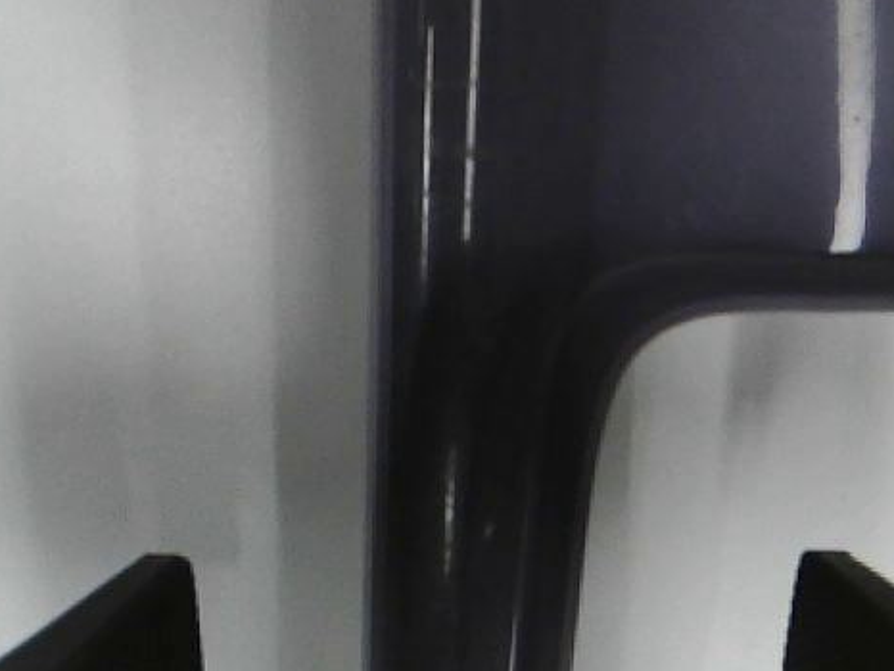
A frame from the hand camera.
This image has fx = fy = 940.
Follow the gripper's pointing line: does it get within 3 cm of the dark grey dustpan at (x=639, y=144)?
Nope.
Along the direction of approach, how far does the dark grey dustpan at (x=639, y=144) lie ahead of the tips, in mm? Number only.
39
